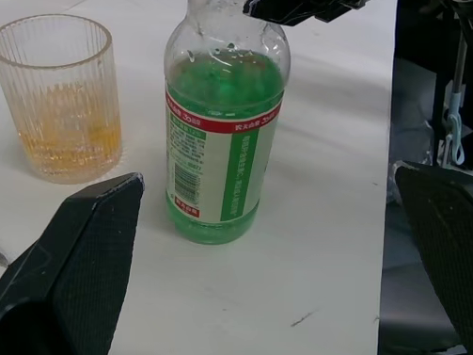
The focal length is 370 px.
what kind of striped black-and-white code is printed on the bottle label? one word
barcode
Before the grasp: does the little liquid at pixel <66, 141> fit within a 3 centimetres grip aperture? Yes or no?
No.
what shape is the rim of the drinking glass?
round
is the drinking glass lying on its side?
no, it's upright
